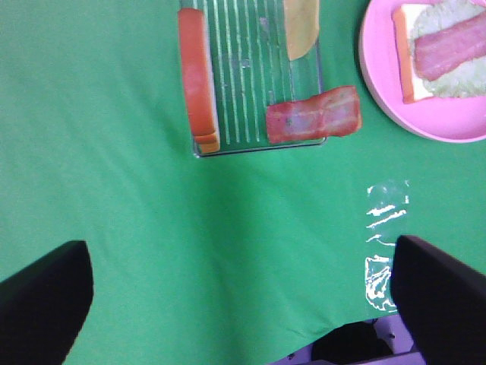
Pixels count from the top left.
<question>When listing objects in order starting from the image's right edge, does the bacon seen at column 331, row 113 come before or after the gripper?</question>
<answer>before</answer>
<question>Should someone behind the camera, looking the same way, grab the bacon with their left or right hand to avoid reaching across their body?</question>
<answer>right</answer>
